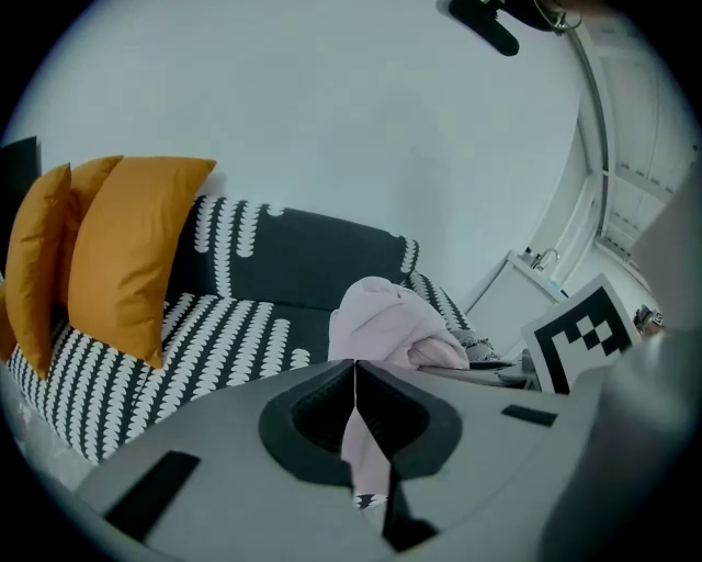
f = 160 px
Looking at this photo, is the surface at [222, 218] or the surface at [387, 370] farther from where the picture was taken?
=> surface at [222, 218]
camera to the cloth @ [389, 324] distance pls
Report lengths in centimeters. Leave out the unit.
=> 17.5
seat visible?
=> Yes
